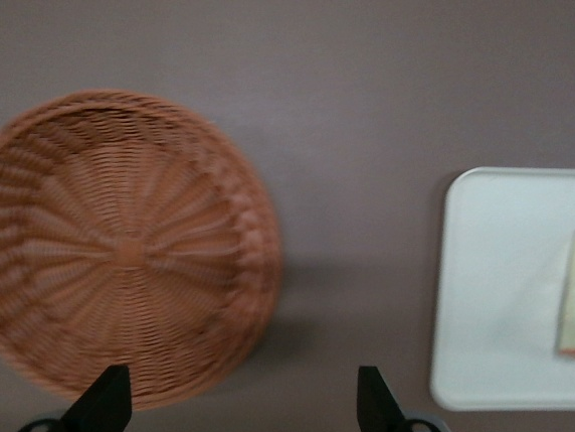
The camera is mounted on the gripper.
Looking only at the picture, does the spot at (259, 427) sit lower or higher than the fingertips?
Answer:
lower
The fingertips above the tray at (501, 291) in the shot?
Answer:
no
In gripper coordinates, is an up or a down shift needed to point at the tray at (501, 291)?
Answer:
down
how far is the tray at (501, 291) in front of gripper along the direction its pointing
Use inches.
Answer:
10.0 in
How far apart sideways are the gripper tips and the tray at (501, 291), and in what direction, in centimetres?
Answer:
right: 25.9 cm
